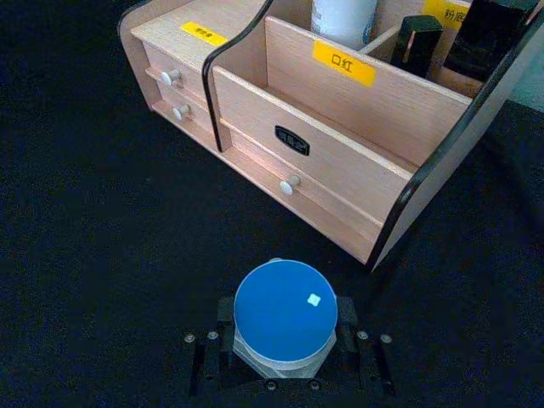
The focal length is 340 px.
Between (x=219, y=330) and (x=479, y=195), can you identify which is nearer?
(x=219, y=330)

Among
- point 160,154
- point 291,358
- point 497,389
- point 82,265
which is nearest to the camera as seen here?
point 291,358

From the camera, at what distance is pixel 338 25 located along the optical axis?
9.00 inches

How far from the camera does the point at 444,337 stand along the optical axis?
0.693ft

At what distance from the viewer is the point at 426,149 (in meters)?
0.222

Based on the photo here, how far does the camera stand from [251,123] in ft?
0.815

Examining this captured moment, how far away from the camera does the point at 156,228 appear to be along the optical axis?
0.269 m

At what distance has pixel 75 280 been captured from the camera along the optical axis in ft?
0.805

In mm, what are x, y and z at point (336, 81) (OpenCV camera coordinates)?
(48, -88, 240)

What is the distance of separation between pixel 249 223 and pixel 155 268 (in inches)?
3.06

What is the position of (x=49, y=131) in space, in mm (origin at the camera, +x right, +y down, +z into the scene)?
(-228, -76, 343)

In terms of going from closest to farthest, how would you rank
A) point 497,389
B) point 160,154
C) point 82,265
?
point 497,389, point 82,265, point 160,154

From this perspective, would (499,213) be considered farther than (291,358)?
Yes

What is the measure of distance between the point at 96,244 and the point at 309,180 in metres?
0.174

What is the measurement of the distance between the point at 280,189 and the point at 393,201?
104mm

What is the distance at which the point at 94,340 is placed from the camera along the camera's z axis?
0.721 feet

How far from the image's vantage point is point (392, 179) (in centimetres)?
18.1

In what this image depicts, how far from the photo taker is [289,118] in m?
0.213

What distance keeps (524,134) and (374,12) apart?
194mm

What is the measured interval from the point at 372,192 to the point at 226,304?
108 mm

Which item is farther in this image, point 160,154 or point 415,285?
point 160,154

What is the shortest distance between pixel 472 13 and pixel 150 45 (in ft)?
0.773

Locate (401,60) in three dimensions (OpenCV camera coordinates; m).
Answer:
(0.086, -0.093, 0.216)
